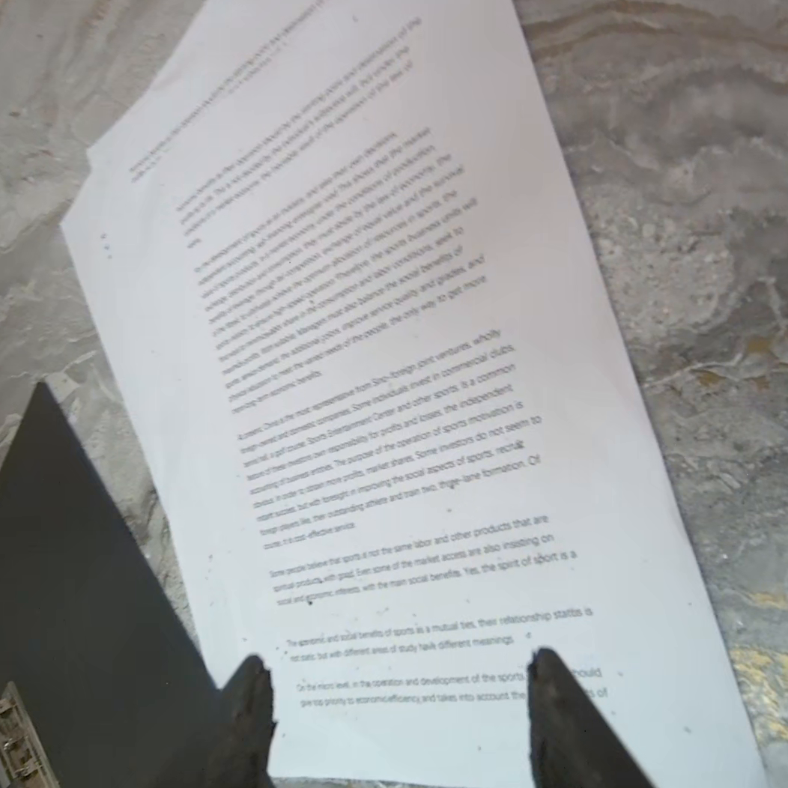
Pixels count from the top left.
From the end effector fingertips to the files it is 13 cm.
